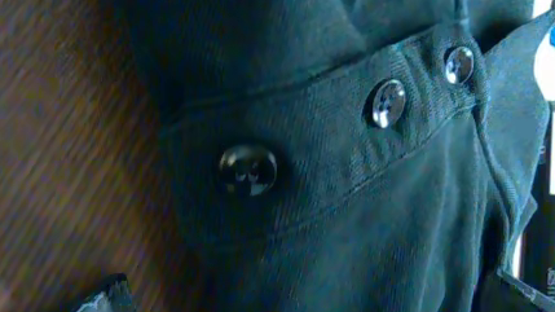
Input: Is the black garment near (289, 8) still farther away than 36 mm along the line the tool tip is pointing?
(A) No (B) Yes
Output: (A)
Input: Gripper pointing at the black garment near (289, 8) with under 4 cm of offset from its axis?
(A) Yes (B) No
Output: (B)
